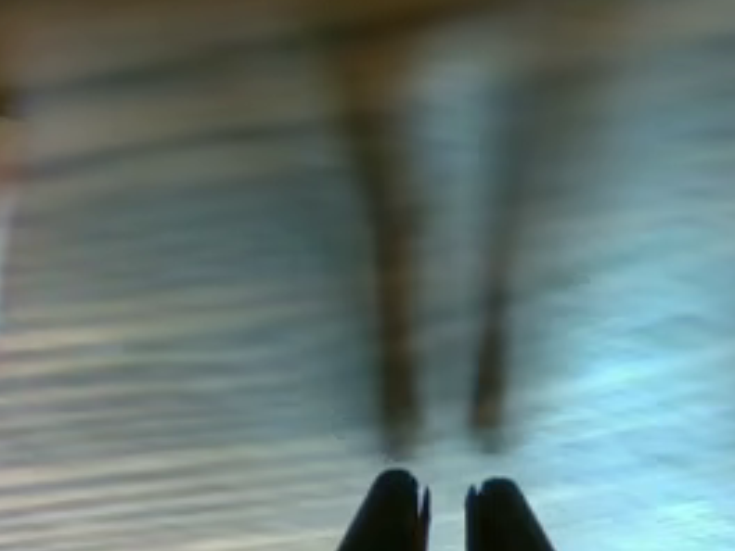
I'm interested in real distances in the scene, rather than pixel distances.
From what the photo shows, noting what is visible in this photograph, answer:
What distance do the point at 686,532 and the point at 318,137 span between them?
0.076m

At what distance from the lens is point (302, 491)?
0.112 metres

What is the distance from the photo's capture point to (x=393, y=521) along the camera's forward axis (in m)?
0.083

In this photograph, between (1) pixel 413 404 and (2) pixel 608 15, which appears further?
(1) pixel 413 404

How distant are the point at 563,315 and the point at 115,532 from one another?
69mm

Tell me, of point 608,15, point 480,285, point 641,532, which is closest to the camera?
point 608,15

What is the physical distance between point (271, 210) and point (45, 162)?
0.060ft

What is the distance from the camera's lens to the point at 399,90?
0.067m

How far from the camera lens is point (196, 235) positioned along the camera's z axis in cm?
8.1

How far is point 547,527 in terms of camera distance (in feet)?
0.378

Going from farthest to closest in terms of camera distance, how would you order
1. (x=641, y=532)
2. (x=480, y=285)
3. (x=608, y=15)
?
(x=641, y=532) > (x=480, y=285) > (x=608, y=15)

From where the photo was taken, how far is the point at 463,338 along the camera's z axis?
88 mm

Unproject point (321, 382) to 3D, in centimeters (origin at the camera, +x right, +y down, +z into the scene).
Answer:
(-0.4, 1.1, 9.6)

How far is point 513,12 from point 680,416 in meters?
0.053

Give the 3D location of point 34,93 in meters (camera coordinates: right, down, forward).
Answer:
(-0.025, -0.014, 0.070)

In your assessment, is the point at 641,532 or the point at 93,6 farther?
the point at 641,532

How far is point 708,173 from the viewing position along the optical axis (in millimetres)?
70

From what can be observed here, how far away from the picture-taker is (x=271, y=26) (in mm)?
64

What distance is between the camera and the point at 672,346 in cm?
8.7

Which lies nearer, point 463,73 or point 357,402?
point 463,73

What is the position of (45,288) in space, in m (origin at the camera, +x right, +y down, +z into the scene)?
(-0.029, 0.001, 0.088)

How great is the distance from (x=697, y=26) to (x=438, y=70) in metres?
0.019

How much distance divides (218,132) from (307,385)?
34 millimetres
